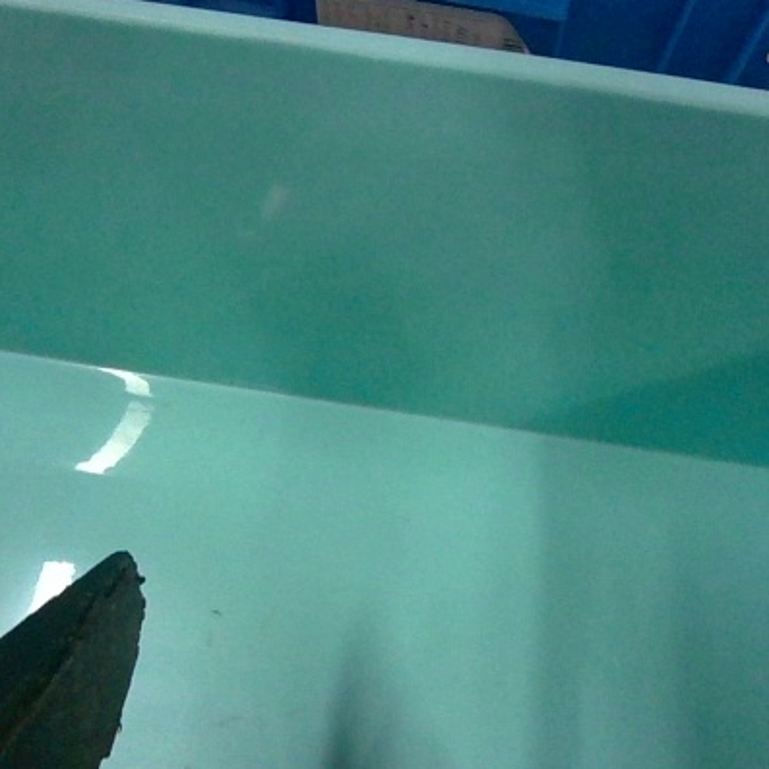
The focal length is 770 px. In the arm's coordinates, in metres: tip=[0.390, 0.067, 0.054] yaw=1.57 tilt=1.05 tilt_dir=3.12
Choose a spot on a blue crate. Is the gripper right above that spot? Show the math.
Blue crate: pixel (740, 4)
Going straight down, the gripper lands at: (423, 691)
Error right in the image ≈ 0.108 m
Error up in the image ≈ 0.224 m
Image right, in the arm's axes = (cos(yaw), sin(yaw)) = (cos(1.57), sin(1.57)) = (0.001, 1.000)
Image up, in the arm's axes = (-sin(yaw), cos(yaw)) = (-1.000, 0.001)
Move = error right * image right + error up * image up = 0.108 * (0.001, 1.000) + 0.224 * (-1.000, 0.001) = (-0.224, 0.108) m
Target = tip + move = (0.390, 0.067) + (-0.224, 0.108) = (0.166, 0.175) m
Distance to move = sqrt((-0.224)^2 + 0.108^2) = 0.249 m
Lined up (within 0.02 m)? 0.249 >= 0.02, so no
